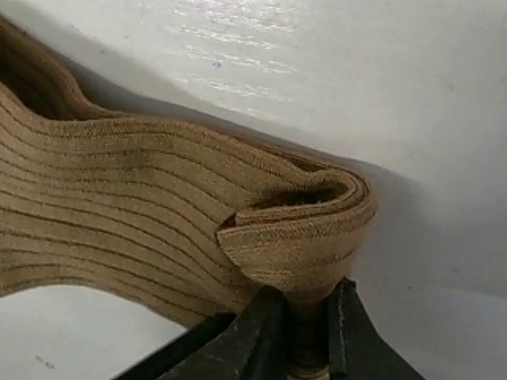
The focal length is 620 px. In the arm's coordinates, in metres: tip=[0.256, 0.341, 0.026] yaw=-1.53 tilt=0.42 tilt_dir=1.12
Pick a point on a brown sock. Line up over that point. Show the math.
Brown sock: pixel (173, 216)
Where the gripper would land: (310, 294)
Gap right in the image ≈ -0.041 m
Gap up in the image ≈ 0.009 m
Image right, in the arm's axes = (cos(yaw), sin(yaw)) = (cos(-1.53), sin(-1.53)) = (0.041, -0.999)
Image up, in the arm's axes = (-sin(yaw), cos(yaw)) = (0.999, 0.041)
Move = gap right × image right + gap up × image up = -0.041 × (0.041, -0.999) + 0.009 × (0.999, 0.041) = (0.007, 0.041) m
New position = tip + move = (0.256, 0.341) + (0.007, 0.041) = (0.263, 0.382) m
Distance to move = √(0.007² + 0.041²) = 0.042 m
Lined up before the move (within 0.02 m)? 0.042 ≥ 0.02, so no
